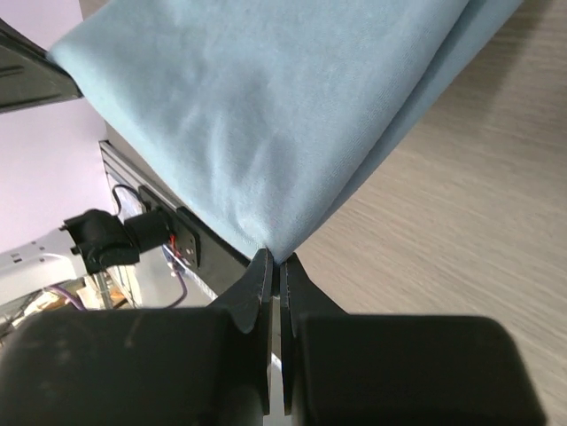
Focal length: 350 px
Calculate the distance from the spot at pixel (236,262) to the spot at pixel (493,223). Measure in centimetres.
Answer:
32.2 centimetres
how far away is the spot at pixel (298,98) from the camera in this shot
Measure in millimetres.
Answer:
176 millimetres
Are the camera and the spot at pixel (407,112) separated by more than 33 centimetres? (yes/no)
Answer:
No
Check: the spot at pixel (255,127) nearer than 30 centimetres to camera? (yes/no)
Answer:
Yes
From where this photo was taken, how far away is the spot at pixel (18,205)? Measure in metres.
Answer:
0.698 metres
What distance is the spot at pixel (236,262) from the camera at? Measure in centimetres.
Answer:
45.8 centimetres
